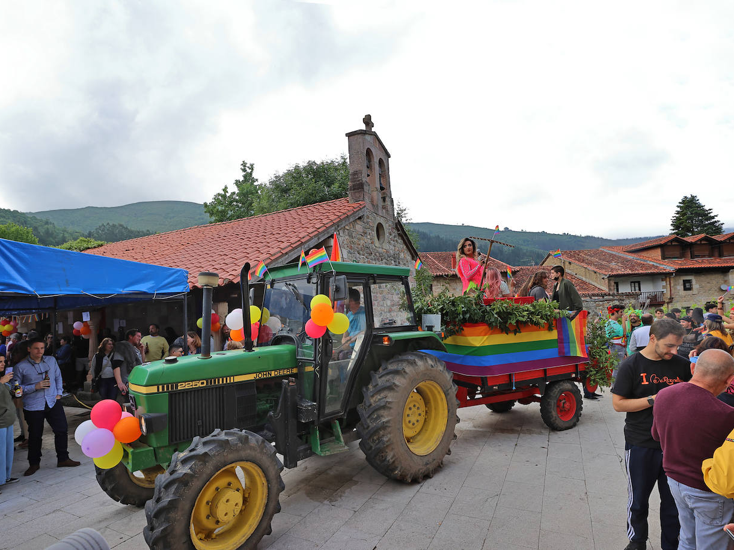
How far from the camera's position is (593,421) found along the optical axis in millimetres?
6241

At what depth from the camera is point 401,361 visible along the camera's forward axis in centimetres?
426

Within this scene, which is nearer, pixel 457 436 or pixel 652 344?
pixel 652 344

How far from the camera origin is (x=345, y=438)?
13.8ft

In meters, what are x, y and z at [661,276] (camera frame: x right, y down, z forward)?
(22.57, 0.11, 31.91)

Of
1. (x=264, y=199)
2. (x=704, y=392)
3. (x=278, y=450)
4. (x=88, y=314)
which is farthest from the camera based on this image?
(x=264, y=199)

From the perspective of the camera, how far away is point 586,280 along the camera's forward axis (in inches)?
1346

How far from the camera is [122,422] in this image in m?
3.17

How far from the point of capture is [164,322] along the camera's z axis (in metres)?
9.99

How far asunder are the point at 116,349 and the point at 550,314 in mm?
6386

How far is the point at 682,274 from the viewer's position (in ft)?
106

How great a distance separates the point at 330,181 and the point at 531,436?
1872 centimetres

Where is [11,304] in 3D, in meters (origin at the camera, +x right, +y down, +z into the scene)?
(-6.94, 0.58, 7.83)

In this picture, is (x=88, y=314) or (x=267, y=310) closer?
(x=267, y=310)

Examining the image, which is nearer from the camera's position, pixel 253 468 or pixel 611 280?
pixel 253 468

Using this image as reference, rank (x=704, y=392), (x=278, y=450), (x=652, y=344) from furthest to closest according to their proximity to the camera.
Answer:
(x=278, y=450) > (x=652, y=344) > (x=704, y=392)

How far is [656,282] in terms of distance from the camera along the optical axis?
32041mm

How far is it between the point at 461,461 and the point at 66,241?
64.5 meters

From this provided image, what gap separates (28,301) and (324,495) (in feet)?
23.5

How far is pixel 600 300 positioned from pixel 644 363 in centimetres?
2663

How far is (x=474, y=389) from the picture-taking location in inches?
209

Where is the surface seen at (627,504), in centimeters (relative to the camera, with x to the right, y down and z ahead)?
(206, 182, 329)

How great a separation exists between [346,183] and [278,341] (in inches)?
709
